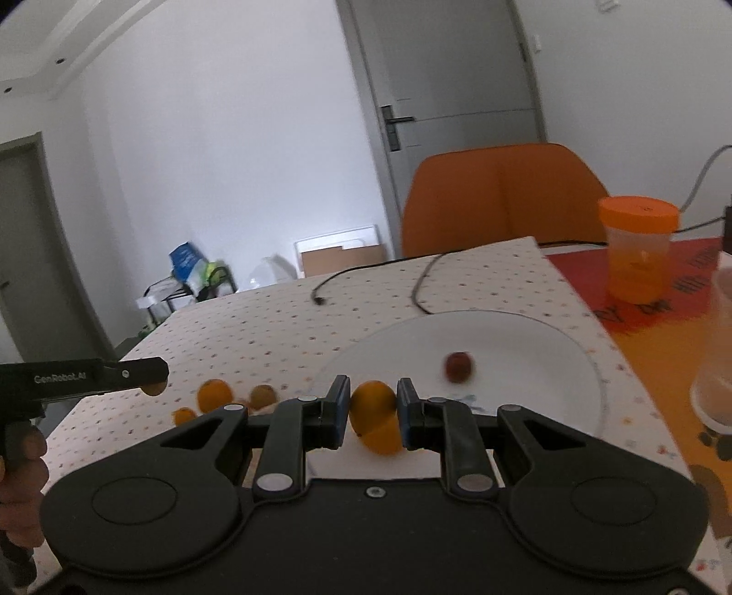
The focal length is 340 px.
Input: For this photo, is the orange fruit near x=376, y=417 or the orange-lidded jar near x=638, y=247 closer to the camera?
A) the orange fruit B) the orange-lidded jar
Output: A)
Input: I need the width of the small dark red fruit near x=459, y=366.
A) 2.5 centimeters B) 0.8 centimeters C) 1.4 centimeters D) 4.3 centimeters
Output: A)
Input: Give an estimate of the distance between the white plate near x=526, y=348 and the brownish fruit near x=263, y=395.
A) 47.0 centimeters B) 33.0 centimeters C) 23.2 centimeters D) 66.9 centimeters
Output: C)
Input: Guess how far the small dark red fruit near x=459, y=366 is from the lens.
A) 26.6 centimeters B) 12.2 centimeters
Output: A)
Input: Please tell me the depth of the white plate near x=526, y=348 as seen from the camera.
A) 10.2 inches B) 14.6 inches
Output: A)
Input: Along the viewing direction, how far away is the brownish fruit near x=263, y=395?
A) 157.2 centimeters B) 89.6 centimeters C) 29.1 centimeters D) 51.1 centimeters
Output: C)
